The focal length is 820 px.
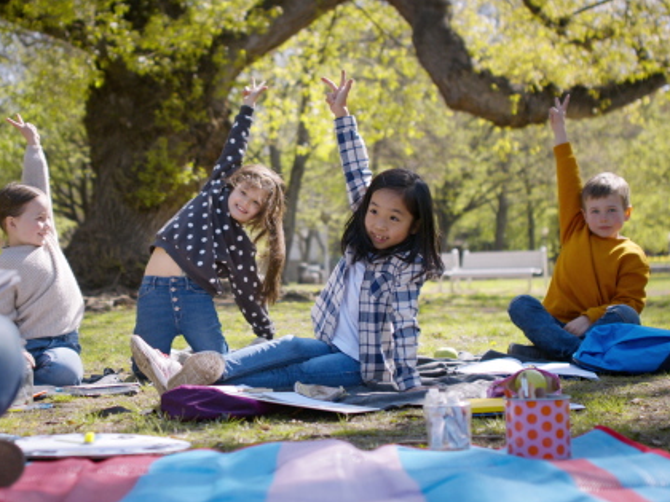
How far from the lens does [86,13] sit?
38.9 ft

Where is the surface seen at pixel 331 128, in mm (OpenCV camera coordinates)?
(-84, -2442, 16360)

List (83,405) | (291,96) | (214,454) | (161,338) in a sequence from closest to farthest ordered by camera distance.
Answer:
(214,454), (83,405), (161,338), (291,96)

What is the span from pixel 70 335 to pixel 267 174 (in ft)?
5.42

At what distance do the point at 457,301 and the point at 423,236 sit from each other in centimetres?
969

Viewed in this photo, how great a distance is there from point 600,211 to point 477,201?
33274 mm

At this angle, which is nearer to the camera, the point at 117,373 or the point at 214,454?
the point at 214,454

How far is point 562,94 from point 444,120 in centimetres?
1736

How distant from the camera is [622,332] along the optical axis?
5214 mm

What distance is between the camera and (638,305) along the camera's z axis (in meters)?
5.70

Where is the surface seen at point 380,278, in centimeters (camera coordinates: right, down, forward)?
(24, 14, 442)

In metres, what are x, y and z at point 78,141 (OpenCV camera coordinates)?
(-8.99, -3.87, 28.35)

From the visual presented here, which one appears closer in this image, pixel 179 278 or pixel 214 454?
pixel 214 454

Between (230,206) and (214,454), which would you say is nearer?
(214,454)

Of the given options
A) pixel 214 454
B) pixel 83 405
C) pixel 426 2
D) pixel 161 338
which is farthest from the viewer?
pixel 426 2

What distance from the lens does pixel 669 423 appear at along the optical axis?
3.62 meters

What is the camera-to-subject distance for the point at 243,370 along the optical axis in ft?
14.5

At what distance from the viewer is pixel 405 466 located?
8.43 feet

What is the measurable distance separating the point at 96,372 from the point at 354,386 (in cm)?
229

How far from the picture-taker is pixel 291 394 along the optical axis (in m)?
4.16

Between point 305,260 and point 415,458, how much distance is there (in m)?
45.5

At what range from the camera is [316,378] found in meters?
4.57

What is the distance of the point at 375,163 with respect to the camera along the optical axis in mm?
29034
